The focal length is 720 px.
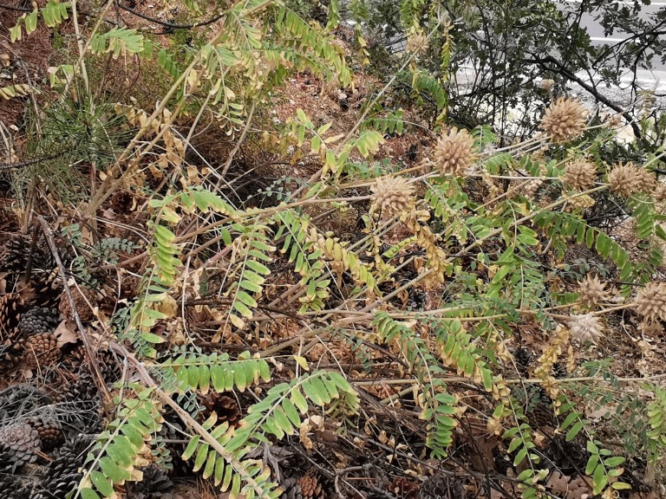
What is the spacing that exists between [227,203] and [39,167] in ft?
2.76

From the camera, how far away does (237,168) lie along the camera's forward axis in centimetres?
381

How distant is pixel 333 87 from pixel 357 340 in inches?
126

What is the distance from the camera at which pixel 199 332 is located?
2.39 m

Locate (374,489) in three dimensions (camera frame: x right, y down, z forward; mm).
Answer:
(128, 737, 2291)

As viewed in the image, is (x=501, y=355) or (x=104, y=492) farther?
(x=501, y=355)

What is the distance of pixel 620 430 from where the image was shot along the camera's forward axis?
2349mm

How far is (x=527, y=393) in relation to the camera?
2.22 metres

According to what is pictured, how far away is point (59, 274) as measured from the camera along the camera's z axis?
92.1 inches

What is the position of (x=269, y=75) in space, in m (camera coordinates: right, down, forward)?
(-0.20, -0.54, 2.20)

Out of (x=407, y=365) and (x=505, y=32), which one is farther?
(x=505, y=32)

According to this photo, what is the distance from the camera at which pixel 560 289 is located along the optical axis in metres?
2.46

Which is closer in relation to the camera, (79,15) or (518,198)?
(518,198)

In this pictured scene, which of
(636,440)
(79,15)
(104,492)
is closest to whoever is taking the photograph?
(104,492)

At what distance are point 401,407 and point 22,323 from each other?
1302 mm

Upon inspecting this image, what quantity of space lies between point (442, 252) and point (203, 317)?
0.98 meters

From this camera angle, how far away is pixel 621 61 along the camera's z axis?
4.24 metres

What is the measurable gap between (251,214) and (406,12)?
135 cm

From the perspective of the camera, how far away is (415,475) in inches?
91.1

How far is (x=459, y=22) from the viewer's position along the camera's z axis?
3.94 m

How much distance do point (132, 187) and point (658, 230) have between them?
1.65 meters

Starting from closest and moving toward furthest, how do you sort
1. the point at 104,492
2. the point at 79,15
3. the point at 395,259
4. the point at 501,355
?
the point at 104,492, the point at 501,355, the point at 395,259, the point at 79,15

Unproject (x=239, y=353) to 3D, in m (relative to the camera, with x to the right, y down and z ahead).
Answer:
(-0.28, 0.31, 2.21)
